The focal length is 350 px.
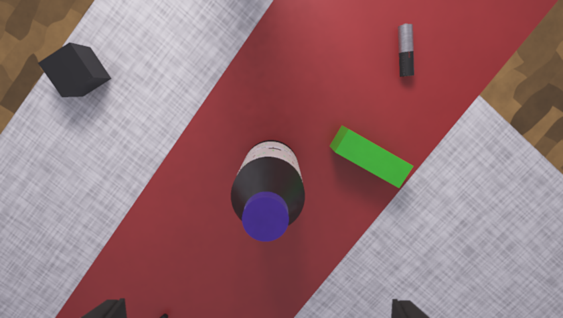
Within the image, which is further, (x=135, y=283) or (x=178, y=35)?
(x=135, y=283)

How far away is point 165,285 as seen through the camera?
0.411 metres

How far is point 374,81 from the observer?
36.7cm

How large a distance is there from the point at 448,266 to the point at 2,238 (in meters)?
0.515

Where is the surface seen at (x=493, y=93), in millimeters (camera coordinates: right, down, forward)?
(619, -191, 1021)

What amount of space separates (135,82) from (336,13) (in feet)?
0.723

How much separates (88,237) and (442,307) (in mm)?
424

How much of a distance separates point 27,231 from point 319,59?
0.379m

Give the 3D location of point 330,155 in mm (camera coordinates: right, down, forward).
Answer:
(53, -4, 382)

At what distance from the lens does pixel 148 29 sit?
35.7cm

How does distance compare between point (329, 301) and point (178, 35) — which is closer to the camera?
point (178, 35)

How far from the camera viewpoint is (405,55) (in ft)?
1.145

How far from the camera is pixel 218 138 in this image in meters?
0.378

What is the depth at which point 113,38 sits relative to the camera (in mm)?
358

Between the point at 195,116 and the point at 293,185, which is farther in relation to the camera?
the point at 195,116

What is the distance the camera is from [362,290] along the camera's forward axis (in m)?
0.415

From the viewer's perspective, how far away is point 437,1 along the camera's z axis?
352 mm

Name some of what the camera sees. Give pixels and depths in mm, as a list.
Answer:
- bottle [268, 191]: 240 mm
- block [370, 156]: 344 mm
- battery [405, 50]: 348 mm
